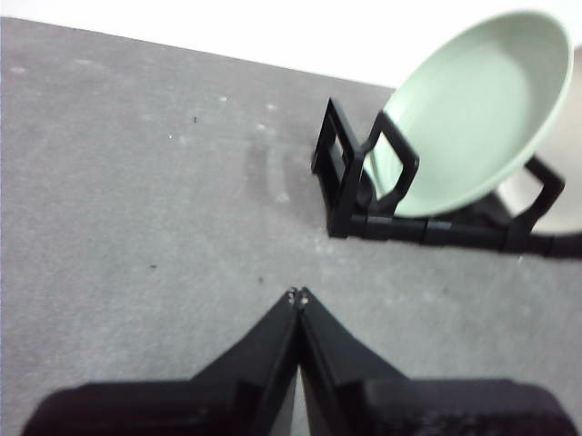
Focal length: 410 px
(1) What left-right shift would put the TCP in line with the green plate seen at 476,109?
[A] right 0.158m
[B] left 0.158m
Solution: [A]
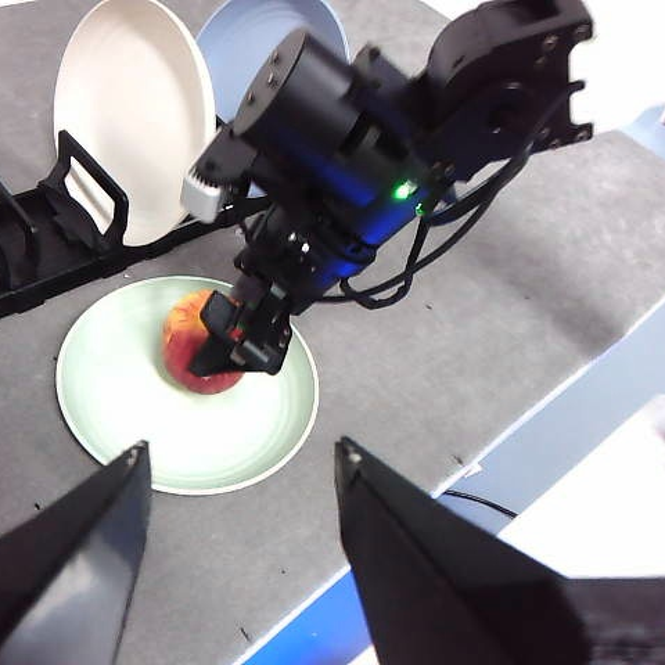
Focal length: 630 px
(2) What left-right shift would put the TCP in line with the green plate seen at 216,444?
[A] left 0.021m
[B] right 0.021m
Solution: [A]
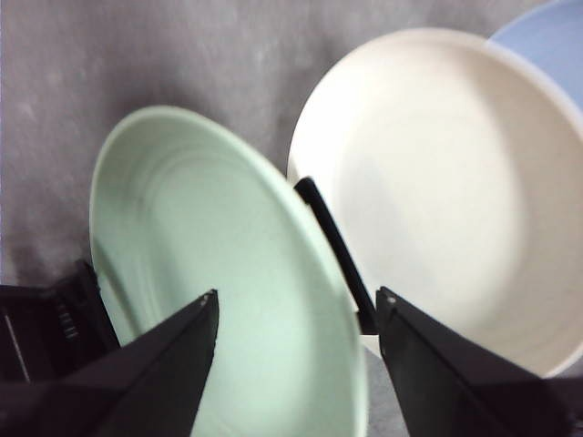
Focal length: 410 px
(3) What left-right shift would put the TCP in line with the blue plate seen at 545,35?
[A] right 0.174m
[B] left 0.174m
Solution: [A]
